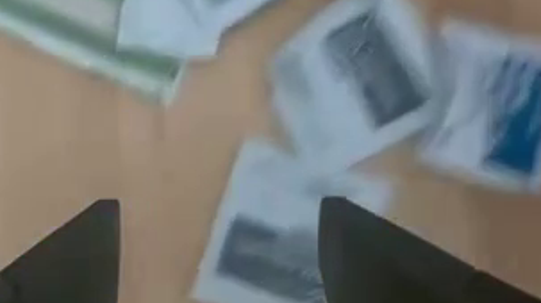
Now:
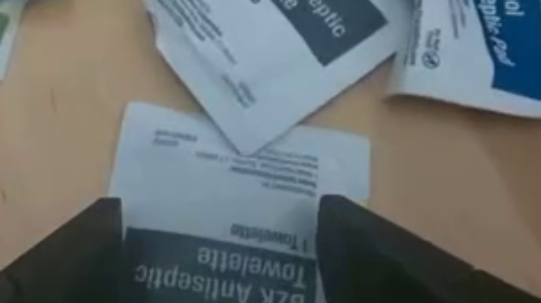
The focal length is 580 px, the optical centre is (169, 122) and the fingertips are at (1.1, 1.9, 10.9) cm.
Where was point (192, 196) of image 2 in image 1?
[277, 202]
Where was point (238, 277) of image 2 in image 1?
[295, 253]
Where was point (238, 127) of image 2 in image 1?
[313, 163]
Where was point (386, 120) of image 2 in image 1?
[406, 172]
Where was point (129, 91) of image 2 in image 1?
[250, 126]
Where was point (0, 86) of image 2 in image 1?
[170, 110]
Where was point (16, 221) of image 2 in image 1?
[170, 196]
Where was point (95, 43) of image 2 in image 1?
[232, 90]
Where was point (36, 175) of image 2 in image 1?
[186, 171]
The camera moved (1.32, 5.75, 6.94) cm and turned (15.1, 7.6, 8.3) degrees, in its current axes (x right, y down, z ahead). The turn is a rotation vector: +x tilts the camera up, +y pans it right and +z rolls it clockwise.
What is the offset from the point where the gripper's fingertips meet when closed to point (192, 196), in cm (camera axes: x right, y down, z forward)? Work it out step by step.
Match in image 1: (277, 202)
Lens distortion: small
Without the rotation = (277, 202) rotated by (-15.1, -7.6, -8.3) degrees = (226, 352)
Disparity in y = 352 - 196 = 156 px
Pixels from centre = 352 - 122 = 230 px
Depth = (focal length * move down - pixels from centre * move ahead) / disparity = (580 * 5.75 - 230 * 6.94) / 156 = (3335 - 1596.2) / 156 = 1738.8 / 156 = 11.1 cm
Right of the camera = (x - centre x) * depth / focal length = (192 - 169) * 11.1 / 580 = 0.4 cm
Down from the camera = (y - centre y) * depth / focal length = (196 - 122) * 11.1 / 580 = 1.4 cm
From the fingertips = (right, down, depth) - fingertips = (0.4, 1.4, 11.1) - (1.1, 1.9, 10.9) = (-0.7, -0.5, 0.2) cm
Between the fingers? yes
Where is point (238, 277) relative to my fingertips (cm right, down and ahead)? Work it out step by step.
Match in image 1: (295, 253)
Lens distortion: small
Without the rotation = (295, 253) rotated by (-15.1, -7.6, -8.3) degrees = (255, 406)
Disparity in y = 406 - 277 = 129 px
Pixels from centre = 406 - 122 = 284 px
Depth = (focal length * move down - pixels from centre * move ahead) / disparity = (580 * 5.75 - 284 * 6.94) / 129 = (3335 - 1970.96) / 129 = 1364.04 / 129 = 10.6 cm
Right of the camera = (x - centre x) * depth / focal length = (238 - 169) * 10.6 / 580 = 1.3 cm
Down from the camera = (y - centre y) * depth / focal length = (277 - 122) * 10.6 / 580 = 2.8 cm
From the fingertips = (right, down, depth) - fingertips = (1.3, 2.8, 10.6) - (1.1, 1.9, 10.9) = (0.2, 0.9, -0.3) cm
Between the fingers? yes
